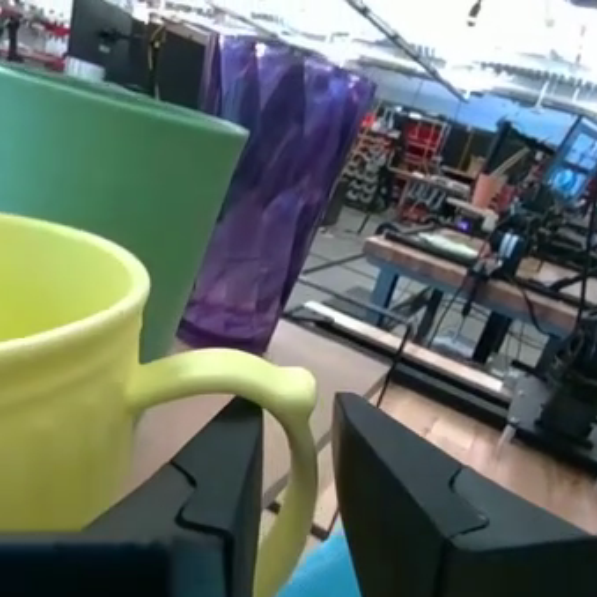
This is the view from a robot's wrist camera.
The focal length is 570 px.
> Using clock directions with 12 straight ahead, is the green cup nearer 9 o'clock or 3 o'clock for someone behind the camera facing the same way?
9 o'clock
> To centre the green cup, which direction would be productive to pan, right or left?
left
